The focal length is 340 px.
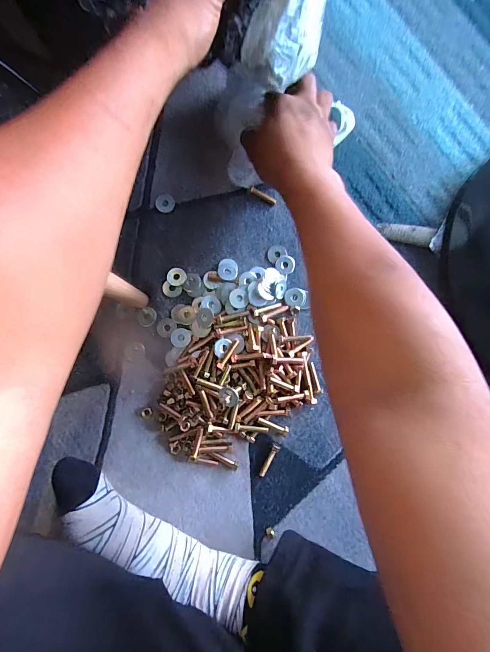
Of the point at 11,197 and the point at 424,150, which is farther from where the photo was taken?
the point at 424,150

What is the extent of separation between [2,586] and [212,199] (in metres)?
0.421

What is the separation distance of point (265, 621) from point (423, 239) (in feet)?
1.445

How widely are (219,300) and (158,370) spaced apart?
4.56 inches

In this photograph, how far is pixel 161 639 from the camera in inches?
11.04

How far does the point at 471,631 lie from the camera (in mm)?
133

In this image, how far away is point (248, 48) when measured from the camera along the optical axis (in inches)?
11.79

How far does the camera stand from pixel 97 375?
419mm

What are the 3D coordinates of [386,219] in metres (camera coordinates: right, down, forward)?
(0.181, -0.137, 0.433)

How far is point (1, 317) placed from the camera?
0.446 ft

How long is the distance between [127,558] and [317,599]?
7.09 inches

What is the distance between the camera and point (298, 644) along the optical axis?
0.288 metres

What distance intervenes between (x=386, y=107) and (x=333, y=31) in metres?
0.130

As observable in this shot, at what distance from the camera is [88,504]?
0.326m

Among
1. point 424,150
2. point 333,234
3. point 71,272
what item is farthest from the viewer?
point 424,150

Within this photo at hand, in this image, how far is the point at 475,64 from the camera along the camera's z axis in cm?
45.7

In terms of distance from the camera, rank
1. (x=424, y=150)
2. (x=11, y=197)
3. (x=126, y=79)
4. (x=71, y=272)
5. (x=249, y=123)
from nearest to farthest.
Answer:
(x=11, y=197) < (x=71, y=272) < (x=126, y=79) < (x=249, y=123) < (x=424, y=150)

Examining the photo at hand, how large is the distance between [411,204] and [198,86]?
324mm

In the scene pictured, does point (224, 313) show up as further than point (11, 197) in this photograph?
Yes

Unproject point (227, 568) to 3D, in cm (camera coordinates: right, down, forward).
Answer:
(-1.8, 25.1, 35.1)

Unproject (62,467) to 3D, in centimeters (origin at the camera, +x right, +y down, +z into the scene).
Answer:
(-17.8, 13.8, 33.1)

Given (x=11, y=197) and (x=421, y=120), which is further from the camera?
(x=421, y=120)
